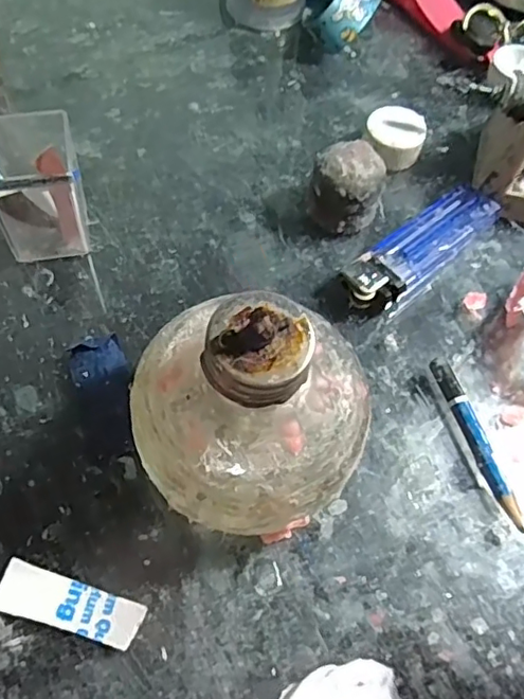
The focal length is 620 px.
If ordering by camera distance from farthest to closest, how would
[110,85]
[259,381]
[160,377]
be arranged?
[110,85]
[160,377]
[259,381]

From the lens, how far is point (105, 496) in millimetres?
214

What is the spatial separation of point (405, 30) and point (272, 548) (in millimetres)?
300

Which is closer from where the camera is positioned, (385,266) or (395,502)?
(395,502)

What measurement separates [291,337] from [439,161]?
0.604 ft

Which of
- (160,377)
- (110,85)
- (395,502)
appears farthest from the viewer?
(110,85)

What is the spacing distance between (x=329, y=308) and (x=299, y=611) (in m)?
0.118

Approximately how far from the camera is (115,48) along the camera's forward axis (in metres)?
0.332

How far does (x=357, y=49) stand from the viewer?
1.128ft

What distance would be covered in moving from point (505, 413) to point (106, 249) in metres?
0.176

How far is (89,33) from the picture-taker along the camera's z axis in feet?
1.098

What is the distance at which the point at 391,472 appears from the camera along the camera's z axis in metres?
0.227

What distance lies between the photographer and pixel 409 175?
0.300 m

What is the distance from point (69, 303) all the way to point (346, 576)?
5.91 inches

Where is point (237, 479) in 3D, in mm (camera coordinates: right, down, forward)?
(-7, 37, 177)

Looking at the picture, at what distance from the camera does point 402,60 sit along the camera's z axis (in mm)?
342

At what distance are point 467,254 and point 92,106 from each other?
0.647 feet

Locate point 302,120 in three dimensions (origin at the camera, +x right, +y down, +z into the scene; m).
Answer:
(0.020, -0.116, 0.313)

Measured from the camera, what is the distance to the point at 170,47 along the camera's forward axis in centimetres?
33.6

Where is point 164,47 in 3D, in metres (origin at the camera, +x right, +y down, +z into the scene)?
(-0.054, -0.167, 0.335)

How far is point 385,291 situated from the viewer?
25.1 centimetres

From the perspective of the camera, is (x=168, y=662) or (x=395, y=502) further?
(x=395, y=502)

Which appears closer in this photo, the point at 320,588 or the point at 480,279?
the point at 320,588
